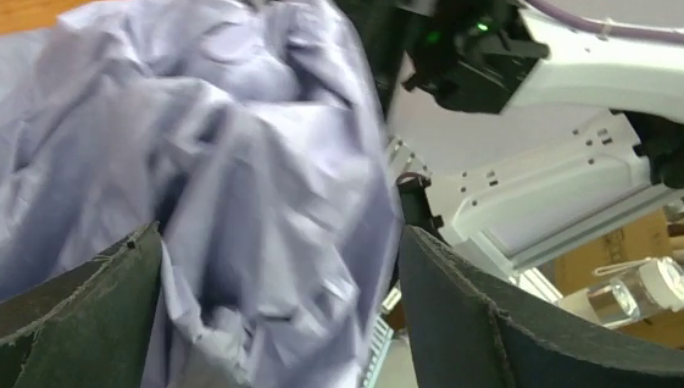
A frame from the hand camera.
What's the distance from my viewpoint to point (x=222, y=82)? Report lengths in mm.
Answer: 161 mm.
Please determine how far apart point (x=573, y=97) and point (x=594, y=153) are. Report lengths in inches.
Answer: 5.5 in.
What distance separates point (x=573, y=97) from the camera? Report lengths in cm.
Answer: 38.6 cm.
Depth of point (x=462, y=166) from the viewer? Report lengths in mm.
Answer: 872 mm.
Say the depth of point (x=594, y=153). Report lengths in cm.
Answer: 50.5 cm.
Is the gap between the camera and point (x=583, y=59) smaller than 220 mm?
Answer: No.
